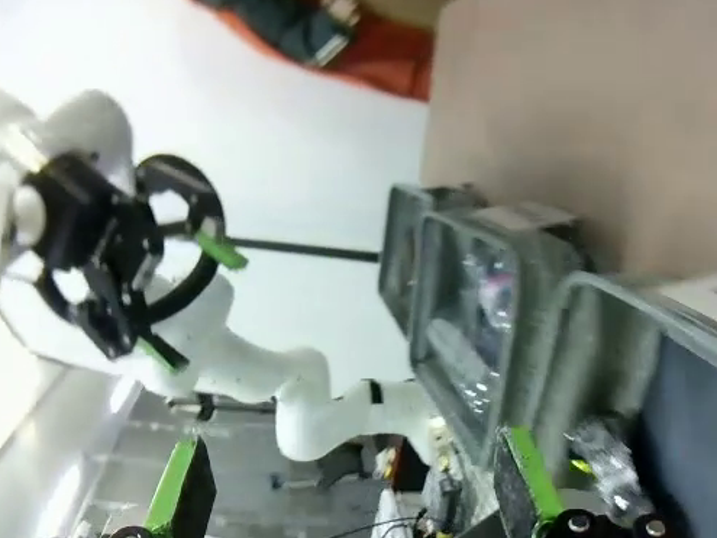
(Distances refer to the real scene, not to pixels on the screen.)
d(the spot at pixel column 184, row 125, the spot at pixel column 567, row 356) ... 1.3 metres
d(the spot at pixel column 288, row 174, the spot at pixel column 107, row 435) ... 3.2 metres
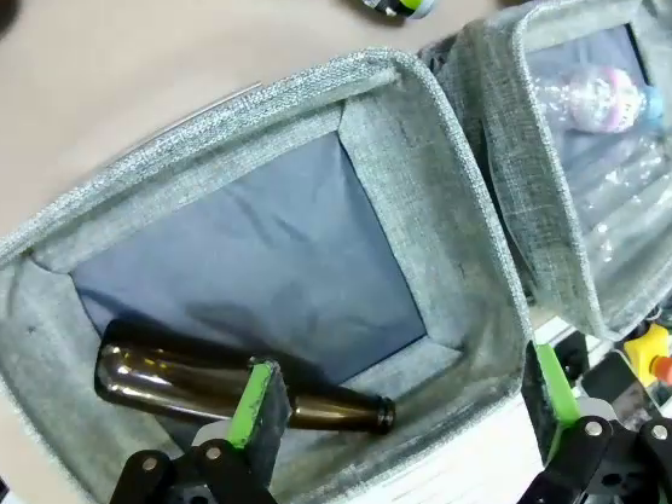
d(the spot at pixel column 68, row 294, the spot at pixel column 18, row 190) ... 0.1 metres
d(the spot at pixel column 96, row 323, the spot at pixel column 449, row 32) ... 0.4 metres
